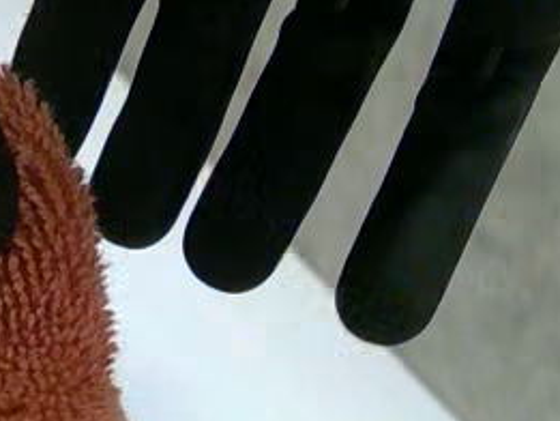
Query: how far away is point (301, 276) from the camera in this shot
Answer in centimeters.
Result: 63.1 cm
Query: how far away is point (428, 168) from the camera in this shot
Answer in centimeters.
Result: 12.7 cm
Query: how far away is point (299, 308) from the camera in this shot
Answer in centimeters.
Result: 59.5 cm
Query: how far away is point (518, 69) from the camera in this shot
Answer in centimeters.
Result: 12.7 cm
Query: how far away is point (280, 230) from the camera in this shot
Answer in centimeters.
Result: 13.7 cm
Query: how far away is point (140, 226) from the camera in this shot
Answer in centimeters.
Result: 14.0 cm
